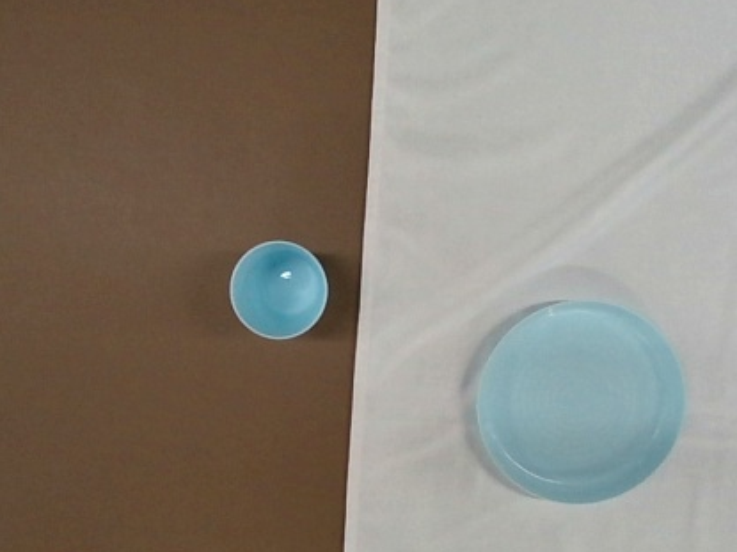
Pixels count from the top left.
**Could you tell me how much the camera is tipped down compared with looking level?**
88°

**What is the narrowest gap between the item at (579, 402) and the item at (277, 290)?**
15.3 centimetres

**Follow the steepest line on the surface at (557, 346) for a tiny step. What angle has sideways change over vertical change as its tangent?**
89°

